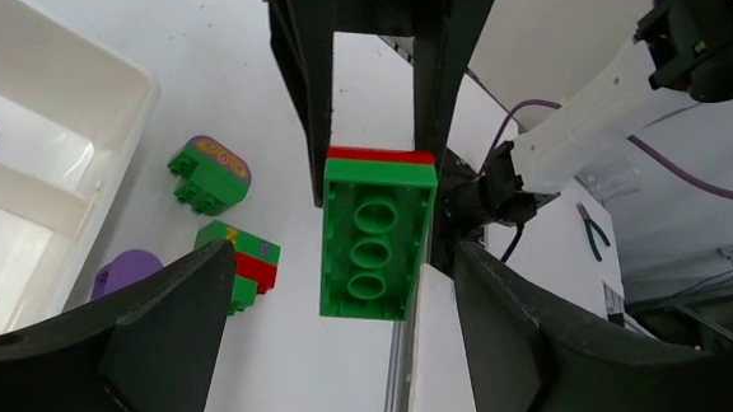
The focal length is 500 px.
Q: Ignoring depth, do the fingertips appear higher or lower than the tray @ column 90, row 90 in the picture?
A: lower
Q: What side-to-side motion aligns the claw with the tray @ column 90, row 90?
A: 7.1 in left
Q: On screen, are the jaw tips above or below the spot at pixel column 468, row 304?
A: above
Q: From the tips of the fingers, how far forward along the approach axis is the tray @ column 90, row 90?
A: 7.4 in
